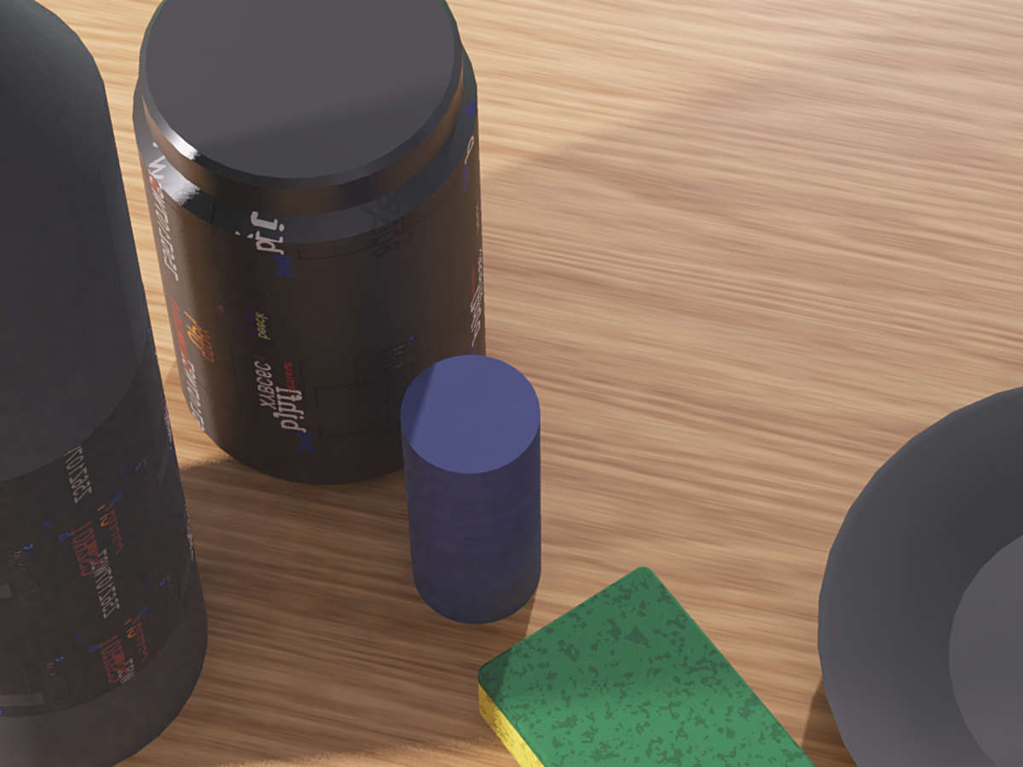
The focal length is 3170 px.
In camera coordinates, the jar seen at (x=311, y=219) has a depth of 80 centimetres.
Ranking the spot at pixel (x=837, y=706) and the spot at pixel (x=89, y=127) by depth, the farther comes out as the spot at pixel (x=837, y=706).
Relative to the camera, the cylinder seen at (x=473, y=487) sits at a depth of 82 centimetres.
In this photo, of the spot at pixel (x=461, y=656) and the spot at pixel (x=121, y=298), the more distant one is the spot at pixel (x=461, y=656).
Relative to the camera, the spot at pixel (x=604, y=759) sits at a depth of 83 centimetres.
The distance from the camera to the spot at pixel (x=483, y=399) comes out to 82 centimetres.
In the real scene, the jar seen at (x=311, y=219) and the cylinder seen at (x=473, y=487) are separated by 8 centimetres, point to point.
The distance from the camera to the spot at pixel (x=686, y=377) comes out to 92 centimetres.
